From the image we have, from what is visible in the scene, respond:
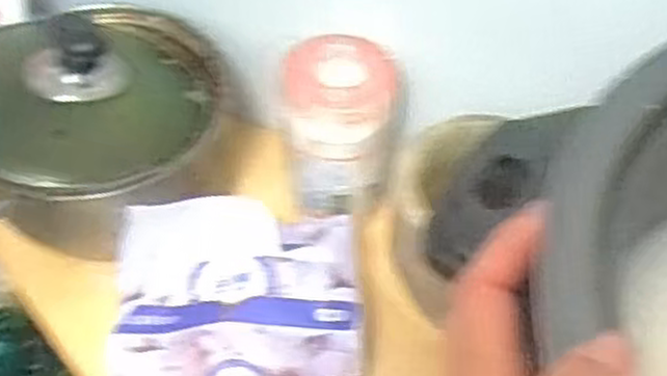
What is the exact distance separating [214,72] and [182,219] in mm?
146

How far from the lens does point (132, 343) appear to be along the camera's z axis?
45.8 centimetres

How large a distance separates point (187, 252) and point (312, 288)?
73 mm

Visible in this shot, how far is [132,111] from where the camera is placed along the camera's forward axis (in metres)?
0.527

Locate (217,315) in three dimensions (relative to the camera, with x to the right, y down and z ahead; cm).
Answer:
(-6.6, 7.3, 46.8)

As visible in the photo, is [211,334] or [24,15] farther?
[24,15]

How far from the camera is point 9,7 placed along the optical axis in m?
0.619

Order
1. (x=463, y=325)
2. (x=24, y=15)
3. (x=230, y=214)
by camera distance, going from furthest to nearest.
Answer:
(x=24, y=15) > (x=230, y=214) > (x=463, y=325)

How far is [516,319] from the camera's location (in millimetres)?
260

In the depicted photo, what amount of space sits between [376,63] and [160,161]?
5.98 inches

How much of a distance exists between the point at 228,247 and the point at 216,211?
0.022m

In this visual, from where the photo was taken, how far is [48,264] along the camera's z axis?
20.50 inches

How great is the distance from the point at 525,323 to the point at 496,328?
1.0cm

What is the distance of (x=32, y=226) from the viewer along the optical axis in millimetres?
509

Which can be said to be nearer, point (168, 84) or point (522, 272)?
point (522, 272)

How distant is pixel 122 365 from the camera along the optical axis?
0.469 m

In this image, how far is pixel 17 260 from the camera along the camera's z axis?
1.727 ft

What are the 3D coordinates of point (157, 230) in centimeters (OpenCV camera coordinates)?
(-9.8, 2.4, 46.0)

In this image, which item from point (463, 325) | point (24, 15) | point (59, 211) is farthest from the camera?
point (24, 15)

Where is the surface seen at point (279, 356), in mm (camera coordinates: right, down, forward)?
(-31, 97, 470)

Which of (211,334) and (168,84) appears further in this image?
(168,84)

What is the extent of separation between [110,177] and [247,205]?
0.103 m

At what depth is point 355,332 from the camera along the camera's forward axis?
466 millimetres
